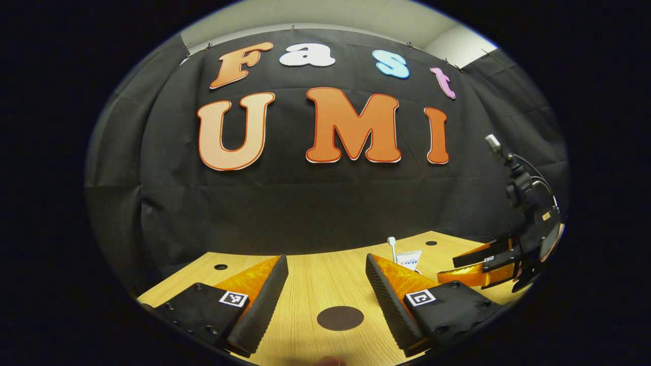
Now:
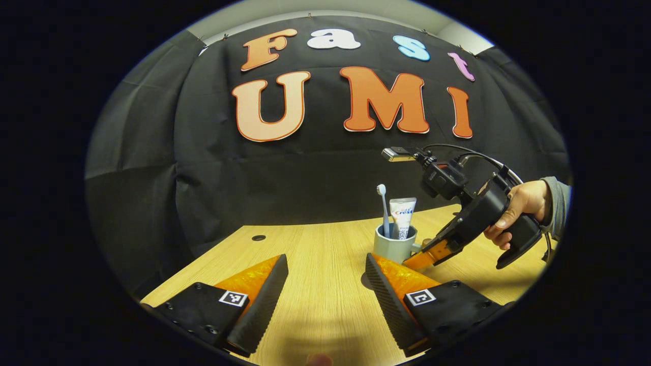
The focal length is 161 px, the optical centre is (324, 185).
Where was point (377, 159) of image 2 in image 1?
[341, 193]
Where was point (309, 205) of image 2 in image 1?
[270, 238]
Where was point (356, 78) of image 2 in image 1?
[323, 100]
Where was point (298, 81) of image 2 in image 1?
[262, 103]
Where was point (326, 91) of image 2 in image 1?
[290, 115]
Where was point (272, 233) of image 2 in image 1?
[234, 263]
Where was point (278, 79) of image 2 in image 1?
[242, 101]
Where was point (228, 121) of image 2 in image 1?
[192, 143]
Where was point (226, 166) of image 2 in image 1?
[188, 193]
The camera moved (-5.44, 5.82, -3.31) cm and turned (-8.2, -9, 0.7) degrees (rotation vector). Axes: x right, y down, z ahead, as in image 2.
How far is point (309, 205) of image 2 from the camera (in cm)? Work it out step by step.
Match in image 1: (270, 238)
Lens distortion: too large to triangulate
Depth ≈ 65.9 cm
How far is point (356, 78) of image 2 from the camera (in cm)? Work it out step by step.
Match in image 1: (323, 100)
Lens distortion: too large to triangulate
Depth ≈ 49.7 cm
